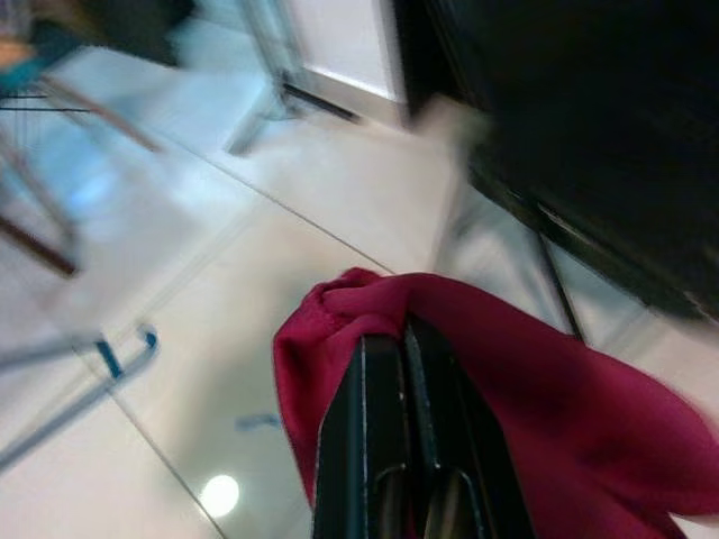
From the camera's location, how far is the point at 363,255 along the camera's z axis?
3.286 ft

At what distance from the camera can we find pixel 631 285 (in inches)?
19.64

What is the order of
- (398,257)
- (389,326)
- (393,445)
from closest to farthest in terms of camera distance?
(393,445) → (389,326) → (398,257)

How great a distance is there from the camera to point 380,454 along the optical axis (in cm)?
6.7

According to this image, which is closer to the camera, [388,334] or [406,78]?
[388,334]

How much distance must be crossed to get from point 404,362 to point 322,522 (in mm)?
31

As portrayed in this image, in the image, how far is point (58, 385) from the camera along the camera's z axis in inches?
39.55

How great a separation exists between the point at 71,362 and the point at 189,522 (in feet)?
1.556

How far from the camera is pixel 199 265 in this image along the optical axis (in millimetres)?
1093

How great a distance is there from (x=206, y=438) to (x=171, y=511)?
0.442 ft

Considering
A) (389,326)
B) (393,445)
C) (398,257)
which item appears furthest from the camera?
(398,257)

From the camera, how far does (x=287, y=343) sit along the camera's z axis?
11.5cm

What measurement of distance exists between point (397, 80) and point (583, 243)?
69.0cm

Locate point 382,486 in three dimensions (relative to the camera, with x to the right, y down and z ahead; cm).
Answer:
(0.3, 3.1, 6.3)

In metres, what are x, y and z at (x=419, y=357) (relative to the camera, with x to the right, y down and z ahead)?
(0.011, 0.017, 0.083)

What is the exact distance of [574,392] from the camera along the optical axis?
0.394ft

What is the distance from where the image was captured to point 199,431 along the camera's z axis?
0.886m

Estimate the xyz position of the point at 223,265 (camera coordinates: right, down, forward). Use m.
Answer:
(-0.324, 0.003, 1.078)

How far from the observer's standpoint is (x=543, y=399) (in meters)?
0.118

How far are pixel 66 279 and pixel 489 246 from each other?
1.035 m

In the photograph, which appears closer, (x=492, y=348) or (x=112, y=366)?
(x=492, y=348)

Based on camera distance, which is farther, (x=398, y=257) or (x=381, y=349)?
(x=398, y=257)

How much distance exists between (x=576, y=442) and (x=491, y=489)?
7.0 cm
